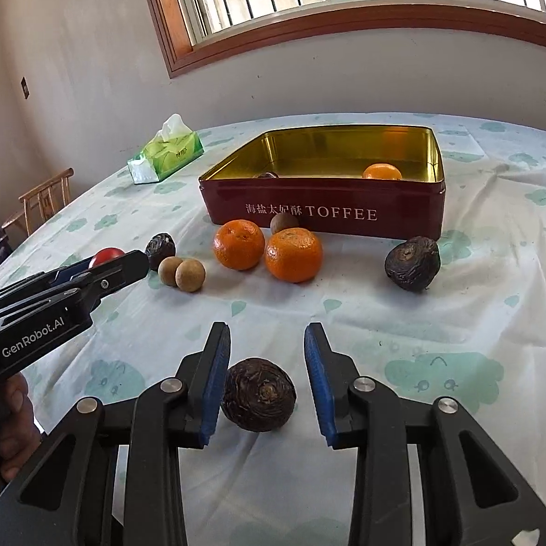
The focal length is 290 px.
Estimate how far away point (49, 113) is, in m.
1.486
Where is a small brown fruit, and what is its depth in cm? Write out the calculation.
Pixel: (189, 274)
Endpoints: (190, 259), (190, 292)
Apparent span = 292 - 259 = 33 px
Real span: about 2.6 cm
Depth = focal length * real span / apparent span = 290 * 2.6 / 33 = 22.8 cm
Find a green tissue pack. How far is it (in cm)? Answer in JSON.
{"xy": [176, 146], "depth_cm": 50.6}
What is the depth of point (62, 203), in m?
1.115
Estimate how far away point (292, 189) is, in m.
0.235
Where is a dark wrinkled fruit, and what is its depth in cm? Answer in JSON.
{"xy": [259, 400], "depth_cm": 10.7}
